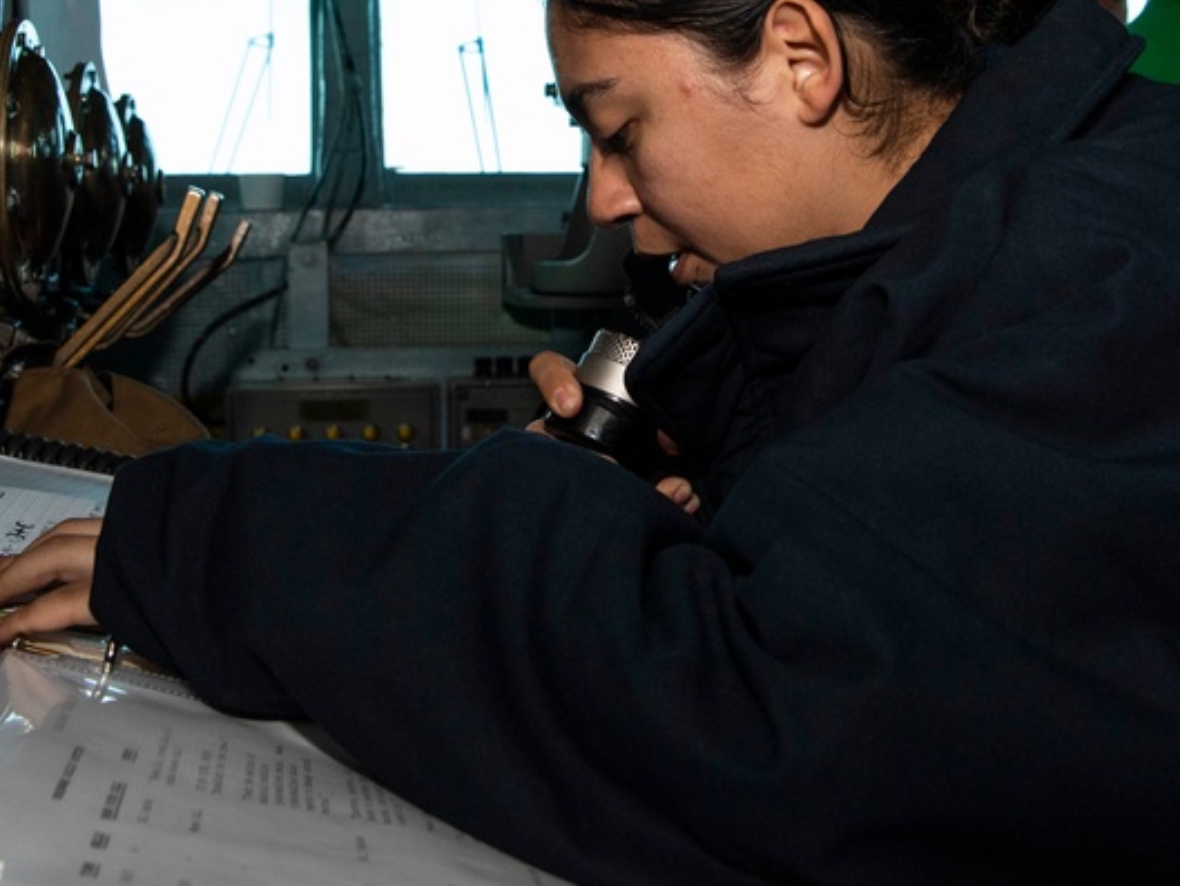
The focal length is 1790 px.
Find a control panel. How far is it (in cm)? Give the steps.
Location: (337, 411)
Endpoints: (228, 409), (436, 416)
Size in the image = sqrt((436 - 228)^2 + (416 - 409)^2) = 208 px
Actual size: about 28.1 cm
Depth = focal length * actual size / size in the image = 1790 * 28.1 / 208 = 241.8 cm
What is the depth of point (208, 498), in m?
0.75
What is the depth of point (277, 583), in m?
0.72
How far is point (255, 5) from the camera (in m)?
2.97
